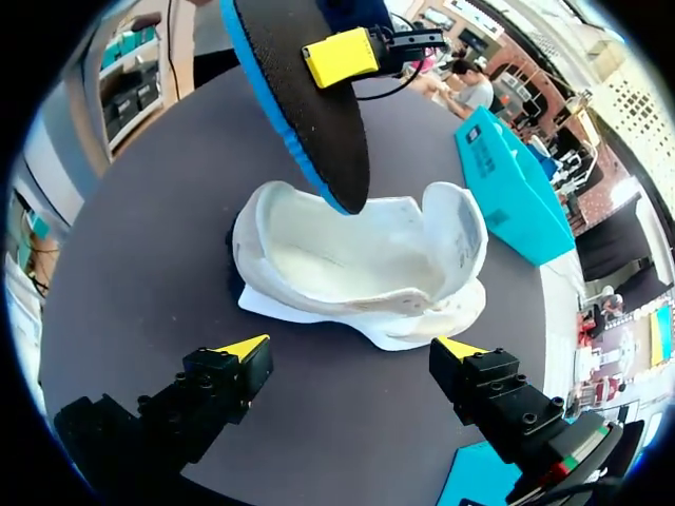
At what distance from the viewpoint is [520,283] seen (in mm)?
392

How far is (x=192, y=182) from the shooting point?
0.216 metres

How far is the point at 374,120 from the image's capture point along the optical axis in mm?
408

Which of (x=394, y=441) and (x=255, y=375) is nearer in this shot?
(x=255, y=375)

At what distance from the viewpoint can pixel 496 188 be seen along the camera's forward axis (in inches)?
13.48

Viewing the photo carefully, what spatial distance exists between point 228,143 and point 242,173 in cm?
7.0

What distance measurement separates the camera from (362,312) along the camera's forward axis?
0.479ft

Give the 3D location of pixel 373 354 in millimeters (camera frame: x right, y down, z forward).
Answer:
(23, 103, 223)

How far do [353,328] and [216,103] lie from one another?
44.6cm

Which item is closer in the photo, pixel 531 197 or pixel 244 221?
pixel 244 221

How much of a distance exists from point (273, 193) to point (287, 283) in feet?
0.183

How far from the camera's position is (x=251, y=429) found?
14.8 cm

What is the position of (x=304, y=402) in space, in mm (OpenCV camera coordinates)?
(-46, 138, 179)

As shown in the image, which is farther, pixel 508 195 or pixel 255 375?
pixel 508 195

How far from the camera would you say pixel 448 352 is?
85mm

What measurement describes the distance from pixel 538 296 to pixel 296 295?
1.920ft

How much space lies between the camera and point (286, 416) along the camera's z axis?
0.167m

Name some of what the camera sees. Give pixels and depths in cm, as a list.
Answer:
- insole (307, 95): 6.2 cm
- shoe (359, 265): 19.9 cm
